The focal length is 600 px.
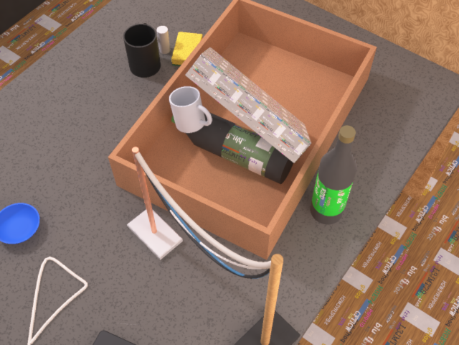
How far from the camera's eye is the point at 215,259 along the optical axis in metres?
1.116

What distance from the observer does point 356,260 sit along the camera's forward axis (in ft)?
6.515

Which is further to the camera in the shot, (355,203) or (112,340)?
(355,203)

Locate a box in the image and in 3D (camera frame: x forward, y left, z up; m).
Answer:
(249, 103), at (1.247, -0.043, 0.143)

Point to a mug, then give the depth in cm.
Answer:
[188,113], 134.5 cm

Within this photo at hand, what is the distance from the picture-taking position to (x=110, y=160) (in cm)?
132.8

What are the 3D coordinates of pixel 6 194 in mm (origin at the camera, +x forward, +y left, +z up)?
(1410, 527, -52)

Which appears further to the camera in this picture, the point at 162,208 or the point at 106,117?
the point at 106,117

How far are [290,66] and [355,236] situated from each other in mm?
525

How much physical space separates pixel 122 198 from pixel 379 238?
1001 millimetres

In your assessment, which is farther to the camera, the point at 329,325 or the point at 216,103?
the point at 329,325

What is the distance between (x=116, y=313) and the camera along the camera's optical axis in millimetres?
1252

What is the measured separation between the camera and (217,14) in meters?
1.741

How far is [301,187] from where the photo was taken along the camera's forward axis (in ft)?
4.399

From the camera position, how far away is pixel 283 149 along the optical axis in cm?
126.9

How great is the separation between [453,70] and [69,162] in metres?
1.037

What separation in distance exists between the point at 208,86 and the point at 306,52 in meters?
0.480

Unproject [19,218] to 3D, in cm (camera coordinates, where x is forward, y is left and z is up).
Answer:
(137.1, 48.1, -10.5)

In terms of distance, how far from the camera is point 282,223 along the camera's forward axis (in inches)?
51.30
